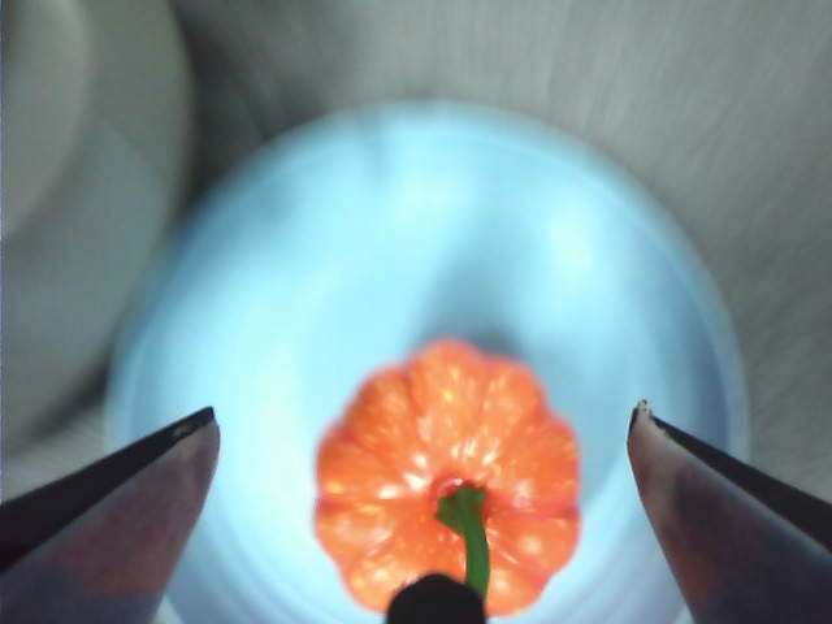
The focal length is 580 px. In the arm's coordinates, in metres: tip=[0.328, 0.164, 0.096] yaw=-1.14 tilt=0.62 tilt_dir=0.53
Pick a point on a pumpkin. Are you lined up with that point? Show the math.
Pumpkin: pixel (446, 476)
Going straight down, the gripper lands at: (430, 428)
Error right in the image ≈ 0.004 m
Error up in the image ≈ -0.012 m
Image right, in the arm's axes = (cos(yaw), sin(yaw)) = (cos(-1.14), sin(-1.14)) = (0.418, -0.909)
Image up, in the arm's axes = (-sin(yaw), cos(yaw)) = (0.909, 0.418)
Move = error right × image right + error up × image up = 0.004 × (0.418, -0.909) + (-0.012) × (0.909, 0.418) = (-0.009, -0.009) m
New position = tip + move = (0.328, 0.164) + (-0.009, -0.009) = (0.319, 0.155) m
Distance to move = √((-0.009)² + (-0.009)²) = 0.013 m
Lined up (within 0.02 m)? 0.013 < 0.02, so yes
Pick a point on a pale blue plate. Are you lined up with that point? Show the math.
Pale blue plate: pixel (389, 234)
Going straight down, the gripper lands at: (430, 428)
Error right in the image ≈ -0.020 m
Error up in the image ≈ 0.074 m
Image right, in the arm's axes = (cos(yaw), sin(yaw)) = (cos(-1.14), sin(-1.14)) = (0.418, -0.909)
Image up, in the arm's axes = (-sin(yaw), cos(yaw)) = (0.909, 0.418)
Move = error right × image right + error up × image up = -0.020 × (0.418, -0.909) + 0.074 × (0.909, 0.418) = (0.059, 0.049) m
New position = tip + move = (0.328, 0.164) + (0.059, 0.049) = (0.387, 0.213) m
Distance to move = √(0.059² + 0.049²) = 0.077 m
Lined up (within 0.02 m)? 0.077 ≥ 0.02, so no
